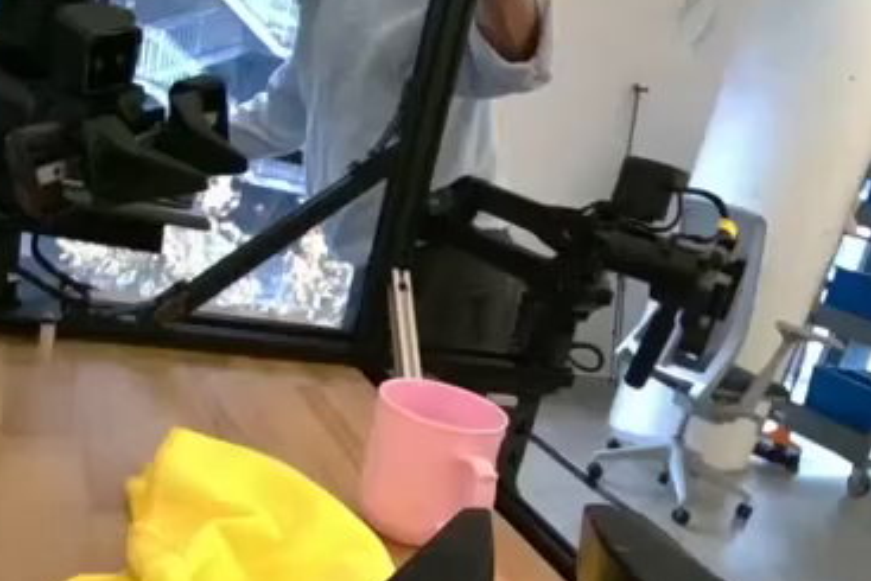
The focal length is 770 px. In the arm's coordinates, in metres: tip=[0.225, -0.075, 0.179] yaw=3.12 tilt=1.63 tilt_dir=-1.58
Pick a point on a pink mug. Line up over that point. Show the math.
Pink mug: pixel (440, 428)
Spot straight below the gripper: below the image
Offset right in the image ≈ 0.000 m
Offset up in the image ≈ 0.342 m
Image right, in the arm's axes = (cos(yaw), sin(yaw)) = (cos(3.12), sin(3.12)) = (-1.000, 0.022)
Image up, in the arm's axes = (-sin(yaw), cos(yaw)) = (-0.022, -1.000)
Move = offset right × image right + offset up × image up = 0.000 × (-1.000, 0.022) + 0.342 × (-0.022, -1.000) = (-0.008, -0.342) m
New position = tip + move = (0.225, -0.075) + (-0.008, -0.342) = (0.217, -0.417) m
Length of the move = √((-0.008)² + (-0.342)²) = 0.342 m
Lined up before the move (within 0.02 m)? 0.342 ≥ 0.02, so no
